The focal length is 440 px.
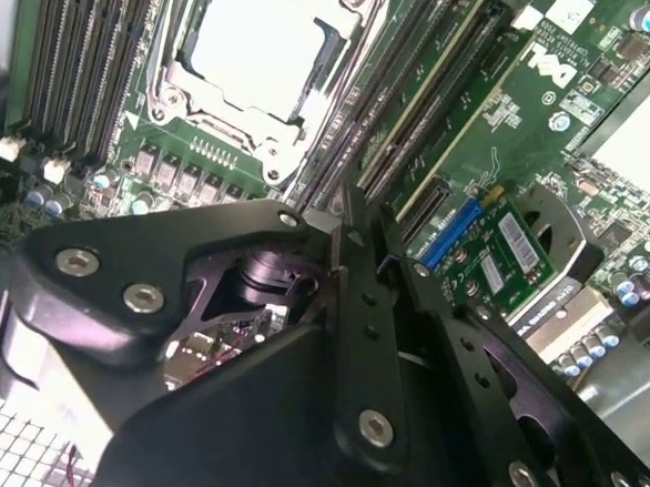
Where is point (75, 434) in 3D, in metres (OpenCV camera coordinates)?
(-0.039, 0.030, 0.070)

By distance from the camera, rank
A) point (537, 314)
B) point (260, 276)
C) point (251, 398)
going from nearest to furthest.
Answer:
point (251, 398) < point (260, 276) < point (537, 314)

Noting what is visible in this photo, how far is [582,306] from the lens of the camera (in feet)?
0.712

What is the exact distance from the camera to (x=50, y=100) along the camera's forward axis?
0.190 metres

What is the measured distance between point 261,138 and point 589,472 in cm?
15.8

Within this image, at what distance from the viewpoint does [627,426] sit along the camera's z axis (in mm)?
219

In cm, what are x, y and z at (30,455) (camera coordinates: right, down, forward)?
(-25.7, 18.5, 38.6)

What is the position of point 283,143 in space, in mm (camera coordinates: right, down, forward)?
(-18, -43, 190)

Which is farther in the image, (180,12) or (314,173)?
(314,173)

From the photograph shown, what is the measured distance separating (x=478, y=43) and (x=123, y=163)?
0.534 ft

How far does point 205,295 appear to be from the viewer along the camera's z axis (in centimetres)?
9.9

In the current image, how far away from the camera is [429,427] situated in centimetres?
7.9

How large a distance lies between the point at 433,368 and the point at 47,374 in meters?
0.072

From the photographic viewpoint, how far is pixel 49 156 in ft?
0.634

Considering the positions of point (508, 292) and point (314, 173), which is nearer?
point (508, 292)

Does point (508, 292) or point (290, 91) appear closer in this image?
point (508, 292)

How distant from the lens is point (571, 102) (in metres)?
0.175

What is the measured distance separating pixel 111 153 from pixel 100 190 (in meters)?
0.022

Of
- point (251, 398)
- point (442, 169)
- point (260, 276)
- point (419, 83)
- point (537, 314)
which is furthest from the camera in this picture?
point (442, 169)

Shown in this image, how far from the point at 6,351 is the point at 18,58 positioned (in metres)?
0.160

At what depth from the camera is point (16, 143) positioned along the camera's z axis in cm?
18.8

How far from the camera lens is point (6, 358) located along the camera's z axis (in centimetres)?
7.8

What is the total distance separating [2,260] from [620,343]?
33.7 centimetres
